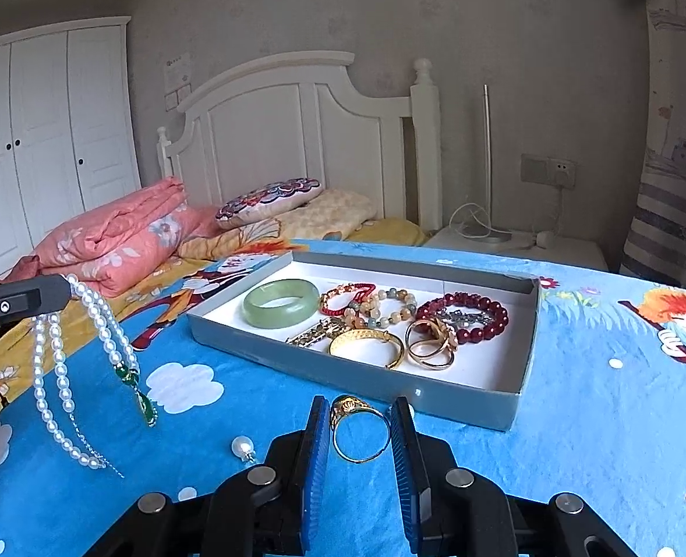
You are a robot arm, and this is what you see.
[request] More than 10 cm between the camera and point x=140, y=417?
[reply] Yes.
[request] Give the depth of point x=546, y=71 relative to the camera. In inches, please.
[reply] 32.4 in.
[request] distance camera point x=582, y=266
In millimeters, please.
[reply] 759 mm.
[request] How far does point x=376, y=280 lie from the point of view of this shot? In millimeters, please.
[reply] 394 mm.
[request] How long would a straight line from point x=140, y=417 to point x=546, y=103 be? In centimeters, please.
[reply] 118.3 cm.
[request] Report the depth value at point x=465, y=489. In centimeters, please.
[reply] 6.7 cm.
